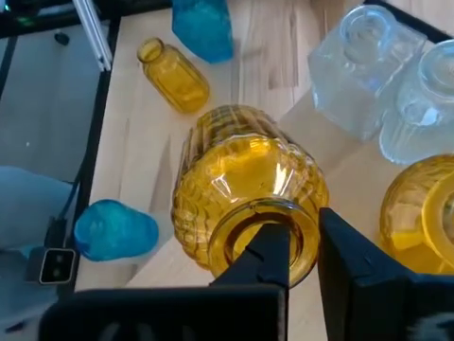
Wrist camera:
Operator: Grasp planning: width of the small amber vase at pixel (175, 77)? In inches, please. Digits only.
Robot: 2.2
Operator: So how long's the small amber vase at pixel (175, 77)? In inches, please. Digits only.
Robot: 4.5
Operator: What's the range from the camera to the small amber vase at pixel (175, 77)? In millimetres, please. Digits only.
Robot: 396
